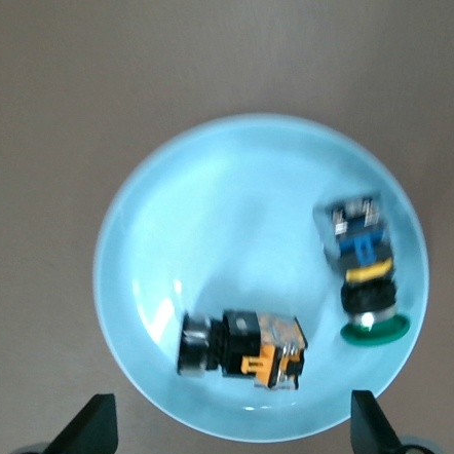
Question: If the wrist camera were rolled a full turn about its viewing axis before the shot, which side of the green cap at 364,273 would the small orange switch at 247,348 appear on, left or right?
Answer: Left

Question: To drag a selection box from the center of the small orange switch at 247,348 to the center of the green cap at 364,273 in top-origin pixel coordinates, would the y displacement be negative or positive?
Answer: Negative

Question: If the small orange switch at 247,348 were stacked directly on top of the green cap at 364,273, which way would the small orange switch at 247,348 have to shift sideways in the image: left or right?
Answer: Right

Question: If the robot collected items in top-down order as shown in the photo, which of the small orange switch at 247,348 or the green cap at 364,273 would be collected later?
Answer: The small orange switch

